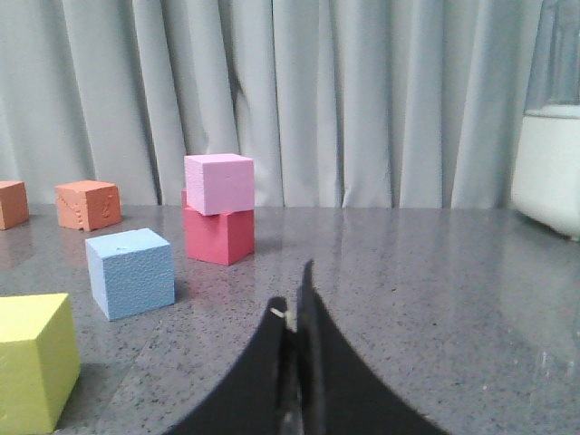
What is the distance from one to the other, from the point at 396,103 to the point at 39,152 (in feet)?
2.037

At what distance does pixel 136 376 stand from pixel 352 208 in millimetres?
531

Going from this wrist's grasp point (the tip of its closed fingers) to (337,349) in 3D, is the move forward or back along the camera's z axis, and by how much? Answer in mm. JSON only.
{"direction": "back", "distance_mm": 31}

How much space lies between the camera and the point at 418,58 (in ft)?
2.342

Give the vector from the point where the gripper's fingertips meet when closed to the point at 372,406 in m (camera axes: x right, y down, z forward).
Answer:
(0.010, -0.002, -0.049)

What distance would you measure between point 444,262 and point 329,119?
1.088 feet

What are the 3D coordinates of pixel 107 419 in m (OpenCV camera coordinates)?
(-0.109, 0.129, 0.273)

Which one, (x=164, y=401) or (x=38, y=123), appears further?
(x=38, y=123)

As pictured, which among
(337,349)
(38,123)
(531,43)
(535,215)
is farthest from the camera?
(38,123)

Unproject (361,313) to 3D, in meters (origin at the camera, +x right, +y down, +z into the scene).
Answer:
(0.067, 0.096, 0.405)

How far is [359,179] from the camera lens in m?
0.774

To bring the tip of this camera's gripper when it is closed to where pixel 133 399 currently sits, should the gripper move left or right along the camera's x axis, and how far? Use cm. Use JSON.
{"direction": "left", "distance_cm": 10.2}

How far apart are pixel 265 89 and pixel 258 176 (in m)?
0.148

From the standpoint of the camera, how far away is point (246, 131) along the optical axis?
30.42 inches

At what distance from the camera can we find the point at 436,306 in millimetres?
419

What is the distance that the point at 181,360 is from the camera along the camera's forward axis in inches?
13.10

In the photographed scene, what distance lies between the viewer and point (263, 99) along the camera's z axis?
29.30 inches

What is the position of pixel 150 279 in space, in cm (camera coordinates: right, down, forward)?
(-12.3, 6.5, 40.4)

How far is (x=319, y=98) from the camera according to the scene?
0.749m

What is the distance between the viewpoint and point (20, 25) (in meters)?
0.732

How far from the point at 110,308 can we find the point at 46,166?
0.508 m

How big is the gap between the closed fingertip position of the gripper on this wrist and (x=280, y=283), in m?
0.356

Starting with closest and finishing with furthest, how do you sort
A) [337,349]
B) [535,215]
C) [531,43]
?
[337,349], [535,215], [531,43]

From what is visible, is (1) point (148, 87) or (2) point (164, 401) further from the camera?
(1) point (148, 87)

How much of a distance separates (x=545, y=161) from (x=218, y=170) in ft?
1.500

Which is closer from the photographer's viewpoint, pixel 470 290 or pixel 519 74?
pixel 470 290

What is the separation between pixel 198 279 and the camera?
0.477m
